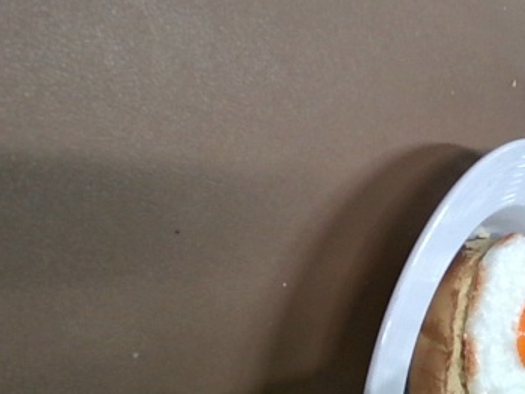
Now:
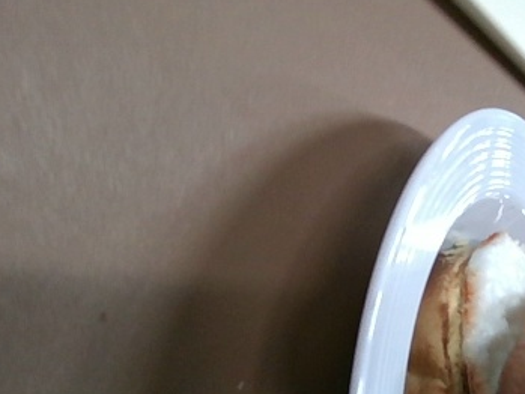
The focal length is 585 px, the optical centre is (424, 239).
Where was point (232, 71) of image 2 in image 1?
[271, 21]
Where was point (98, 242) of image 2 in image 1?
[171, 173]
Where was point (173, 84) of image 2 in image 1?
[223, 39]
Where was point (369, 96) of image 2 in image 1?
[395, 30]
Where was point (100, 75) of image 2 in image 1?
[164, 38]
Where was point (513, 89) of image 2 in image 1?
out of view
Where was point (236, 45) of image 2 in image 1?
out of view
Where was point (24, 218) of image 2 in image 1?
[117, 158]
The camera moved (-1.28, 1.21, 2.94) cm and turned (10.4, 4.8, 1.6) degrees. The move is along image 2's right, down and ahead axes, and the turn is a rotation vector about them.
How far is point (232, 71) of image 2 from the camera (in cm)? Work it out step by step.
In image 1: (271, 21)
Lens distortion: small
With the camera's turn undone = (271, 21) rotated by (-10.4, -4.8, -1.6) degrees = (222, 136)
Disparity in y = 136 - 71 = 65 px
Pixels from centre = 136 - 239 = -103 px
Depth = (focal length · move down - pixels from centre · move ahead) / disparity = (585 · 1.21 - (-103) · 2.94) / 65 = (707.85 - (-302.82)) / 65 = 1010.67 / 65 = 15.5 cm
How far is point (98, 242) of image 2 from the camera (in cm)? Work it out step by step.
In image 1: (171, 173)
Lens distortion: small
With the camera's turn undone = (171, 173) rotated by (-10.4, -4.8, -1.6) degrees = (111, 287)
Disparity in y = 287 - 242 = 45 px
Pixels from centre = 287 - 239 = 48 px
Depth = (focal length · move down - pixels from centre · move ahead) / disparity = (585 · 1.21 - 48 · 2.94) / 45 = (707.85 - 141.12) / 45 = 566.73 / 45 = 12.6 cm
